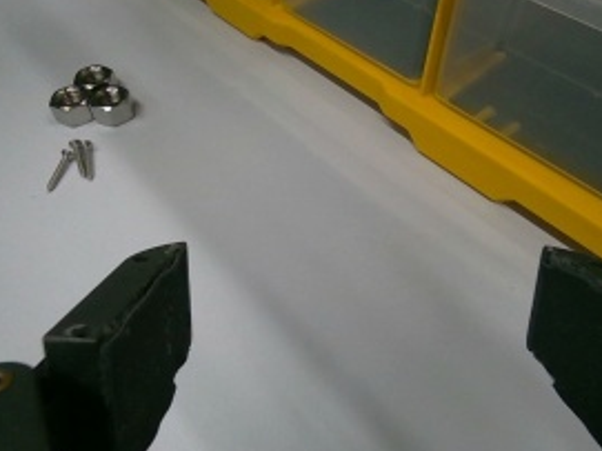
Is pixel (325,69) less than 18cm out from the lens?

nope

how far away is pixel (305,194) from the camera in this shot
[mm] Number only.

236

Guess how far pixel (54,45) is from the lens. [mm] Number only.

326

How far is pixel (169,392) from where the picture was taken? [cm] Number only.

8.6

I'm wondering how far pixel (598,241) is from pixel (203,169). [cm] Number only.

18.5

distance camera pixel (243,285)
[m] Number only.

0.204

